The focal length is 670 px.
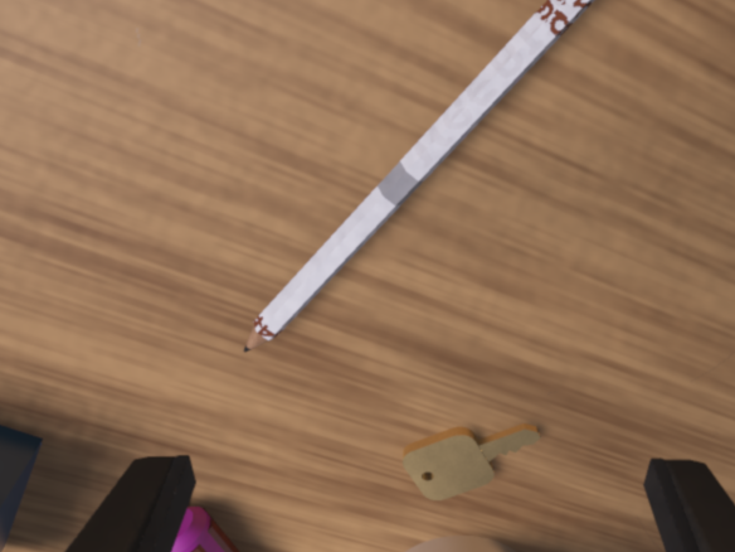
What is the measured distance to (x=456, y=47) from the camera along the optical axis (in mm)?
146

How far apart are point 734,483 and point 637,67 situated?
14.8 cm

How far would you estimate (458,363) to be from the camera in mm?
192

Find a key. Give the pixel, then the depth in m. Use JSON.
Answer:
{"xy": [461, 459], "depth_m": 0.208}

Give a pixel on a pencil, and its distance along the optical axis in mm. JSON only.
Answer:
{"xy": [436, 145], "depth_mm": 151}

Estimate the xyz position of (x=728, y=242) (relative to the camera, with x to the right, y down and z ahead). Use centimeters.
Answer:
(9.4, -0.9, 16.8)

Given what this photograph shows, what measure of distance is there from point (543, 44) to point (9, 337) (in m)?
0.160

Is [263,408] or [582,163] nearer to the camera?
[582,163]

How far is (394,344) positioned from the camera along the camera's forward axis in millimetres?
190

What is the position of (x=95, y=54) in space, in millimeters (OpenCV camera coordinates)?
(-59, -48, 152)

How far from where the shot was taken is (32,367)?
0.199 metres

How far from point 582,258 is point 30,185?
0.453 feet

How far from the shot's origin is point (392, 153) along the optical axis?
0.525 ft

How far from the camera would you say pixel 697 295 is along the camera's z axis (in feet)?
0.580

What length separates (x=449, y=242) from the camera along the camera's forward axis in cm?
17.2

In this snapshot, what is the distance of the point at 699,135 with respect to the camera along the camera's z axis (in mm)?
153

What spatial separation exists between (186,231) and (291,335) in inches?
1.58
